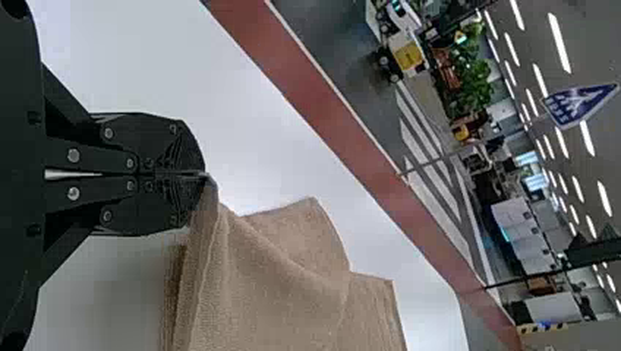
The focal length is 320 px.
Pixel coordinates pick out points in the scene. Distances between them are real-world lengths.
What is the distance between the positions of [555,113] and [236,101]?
10.865 feet

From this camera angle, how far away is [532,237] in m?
7.000

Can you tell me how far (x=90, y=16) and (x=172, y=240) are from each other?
22.3 centimetres

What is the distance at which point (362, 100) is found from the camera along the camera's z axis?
3777 millimetres

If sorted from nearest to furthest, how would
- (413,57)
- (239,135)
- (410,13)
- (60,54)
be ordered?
(60,54) → (239,135) → (413,57) → (410,13)

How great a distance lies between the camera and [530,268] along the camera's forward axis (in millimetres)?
6963

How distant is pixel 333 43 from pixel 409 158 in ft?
6.069

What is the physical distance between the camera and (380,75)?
5096mm

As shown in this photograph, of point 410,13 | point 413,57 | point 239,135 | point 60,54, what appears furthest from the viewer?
point 410,13

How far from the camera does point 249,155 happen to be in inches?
15.68

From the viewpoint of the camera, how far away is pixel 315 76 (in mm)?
2846

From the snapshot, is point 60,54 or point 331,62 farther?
point 331,62

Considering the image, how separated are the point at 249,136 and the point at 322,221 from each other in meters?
0.157

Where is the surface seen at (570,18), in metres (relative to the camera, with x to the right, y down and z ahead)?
(3.950, -2.376, 4.781)

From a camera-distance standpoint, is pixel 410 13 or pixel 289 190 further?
pixel 410 13

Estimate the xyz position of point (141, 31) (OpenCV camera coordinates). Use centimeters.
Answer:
(-18.1, -15.3, 33.6)

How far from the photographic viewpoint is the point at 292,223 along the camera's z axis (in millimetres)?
407

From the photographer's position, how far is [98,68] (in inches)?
11.05

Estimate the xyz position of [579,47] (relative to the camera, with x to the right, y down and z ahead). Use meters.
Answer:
(4.239, -2.004, 4.961)

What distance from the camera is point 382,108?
4.359m

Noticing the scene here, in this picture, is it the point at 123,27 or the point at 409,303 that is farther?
the point at 409,303

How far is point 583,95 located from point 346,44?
264.0 cm

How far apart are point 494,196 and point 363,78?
216.94 inches
